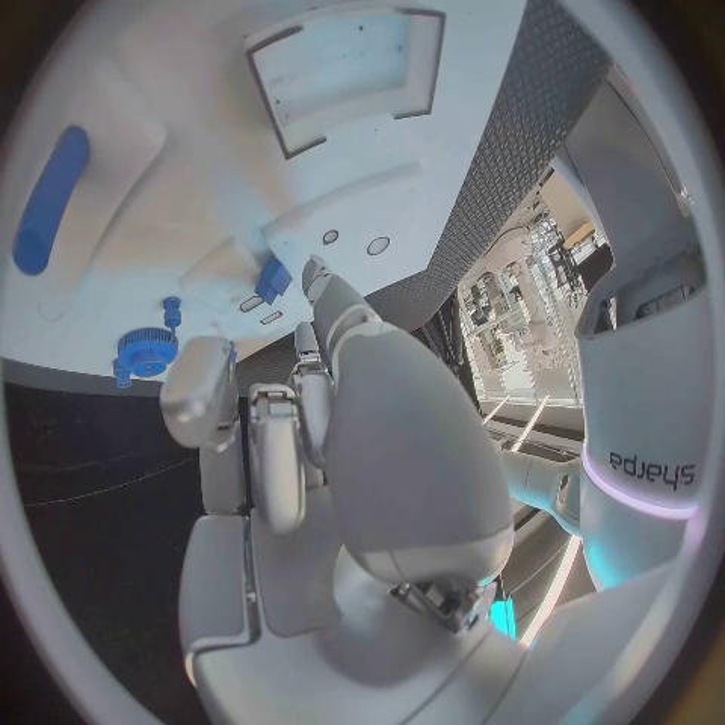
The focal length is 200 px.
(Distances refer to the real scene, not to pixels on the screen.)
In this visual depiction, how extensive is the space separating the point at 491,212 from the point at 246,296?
10.72 inches

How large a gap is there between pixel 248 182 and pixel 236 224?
2.5 centimetres

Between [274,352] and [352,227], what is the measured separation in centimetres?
23.3

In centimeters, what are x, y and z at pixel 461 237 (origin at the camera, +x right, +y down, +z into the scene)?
(13.5, -12.7, 22.1)

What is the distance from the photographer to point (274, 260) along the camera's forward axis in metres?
0.13

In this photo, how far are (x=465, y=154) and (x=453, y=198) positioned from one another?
0.04 meters

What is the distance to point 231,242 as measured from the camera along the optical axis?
0.345 feet

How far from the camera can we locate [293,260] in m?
0.14

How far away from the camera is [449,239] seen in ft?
0.71

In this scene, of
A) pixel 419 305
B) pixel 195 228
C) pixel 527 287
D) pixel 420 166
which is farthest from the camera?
pixel 527 287

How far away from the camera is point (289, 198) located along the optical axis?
10.1cm

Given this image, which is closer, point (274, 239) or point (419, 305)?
point (274, 239)

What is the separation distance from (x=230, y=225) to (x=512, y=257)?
3.00 meters

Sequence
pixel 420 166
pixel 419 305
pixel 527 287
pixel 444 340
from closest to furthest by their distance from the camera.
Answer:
pixel 420 166 → pixel 419 305 → pixel 444 340 → pixel 527 287

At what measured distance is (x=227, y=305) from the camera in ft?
0.48

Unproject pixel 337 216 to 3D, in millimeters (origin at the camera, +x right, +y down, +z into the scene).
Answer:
(-12, -77, 121)

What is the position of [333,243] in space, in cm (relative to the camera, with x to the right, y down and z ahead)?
(-1.7, -7.1, 14.2)

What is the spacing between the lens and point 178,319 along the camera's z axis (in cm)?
11.6

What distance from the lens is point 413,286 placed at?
1.017 ft

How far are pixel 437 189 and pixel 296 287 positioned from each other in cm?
14.0

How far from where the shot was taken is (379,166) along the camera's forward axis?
10.3cm

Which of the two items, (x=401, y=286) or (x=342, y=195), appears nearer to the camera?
(x=342, y=195)
